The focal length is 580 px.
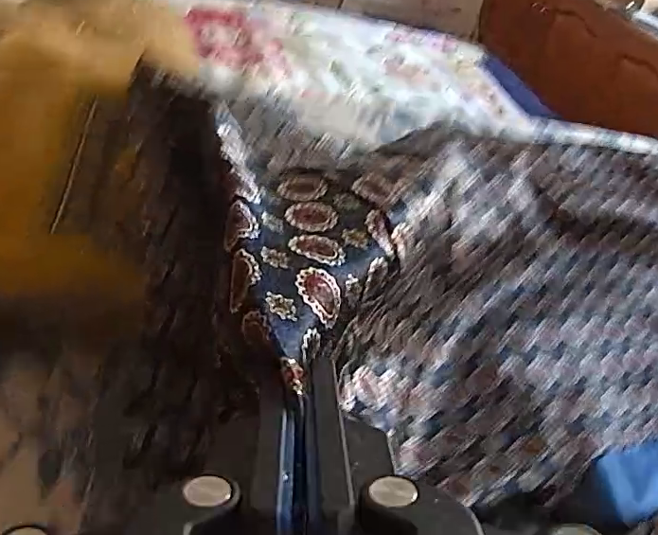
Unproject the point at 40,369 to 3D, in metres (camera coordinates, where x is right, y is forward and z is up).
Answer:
(-0.113, 0.207, -0.042)

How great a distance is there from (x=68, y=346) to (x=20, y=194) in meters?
0.062

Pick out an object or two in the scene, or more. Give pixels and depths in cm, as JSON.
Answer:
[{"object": "yellowish cloth", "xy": [22, 129], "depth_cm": 22.4}]

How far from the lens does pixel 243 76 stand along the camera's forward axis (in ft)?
3.317

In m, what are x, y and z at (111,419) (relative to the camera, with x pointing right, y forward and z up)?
(-0.080, 0.201, -0.058)

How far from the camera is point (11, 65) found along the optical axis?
24.6 cm

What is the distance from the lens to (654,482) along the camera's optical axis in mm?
170

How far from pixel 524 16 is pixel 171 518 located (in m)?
2.244

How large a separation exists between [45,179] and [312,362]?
6.04 inches

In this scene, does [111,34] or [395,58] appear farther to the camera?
[395,58]

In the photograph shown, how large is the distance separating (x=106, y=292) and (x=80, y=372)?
0.135 feet

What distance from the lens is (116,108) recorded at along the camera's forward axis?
9.70 inches

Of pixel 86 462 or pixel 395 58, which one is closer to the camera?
pixel 86 462

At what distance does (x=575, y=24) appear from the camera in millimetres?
1717

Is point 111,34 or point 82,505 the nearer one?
point 82,505

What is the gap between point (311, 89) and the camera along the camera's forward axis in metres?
1.045

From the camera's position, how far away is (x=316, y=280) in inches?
5.52

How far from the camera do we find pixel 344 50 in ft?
4.061
